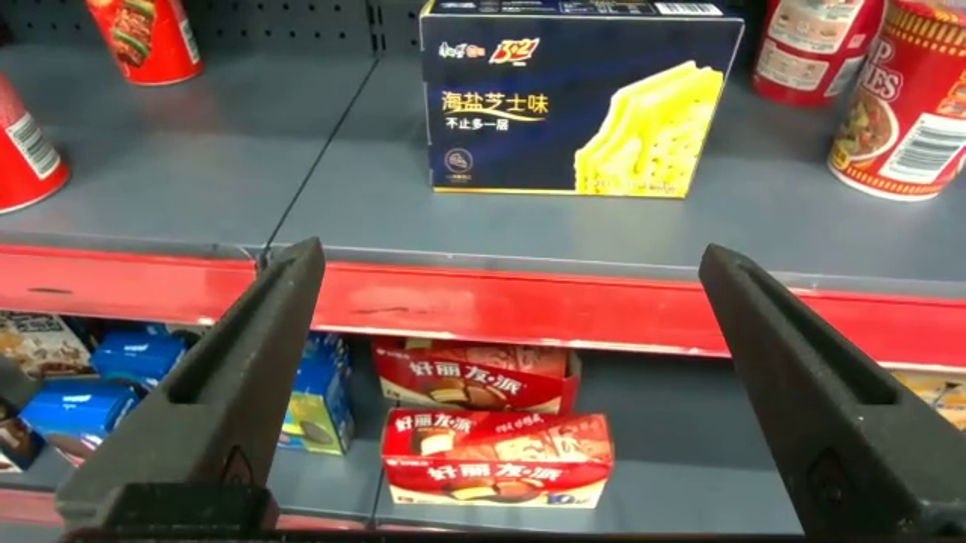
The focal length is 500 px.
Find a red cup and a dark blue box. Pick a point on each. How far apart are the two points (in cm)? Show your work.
Red cup: pixel (906, 98), depth ≈ 28.5 cm
Dark blue box: pixel (581, 98), depth ≈ 28.1 cm
Gap across the image ≈ 18.9 cm
Depth gap = 28.5 - 28.1 = 0.4 cm
Straight-line distance = √(gap across the image² + depth gap²) = √(18.9² + 0.4²) = 18.9 cm
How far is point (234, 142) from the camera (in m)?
0.363
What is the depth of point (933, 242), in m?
0.288
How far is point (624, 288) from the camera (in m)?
0.268
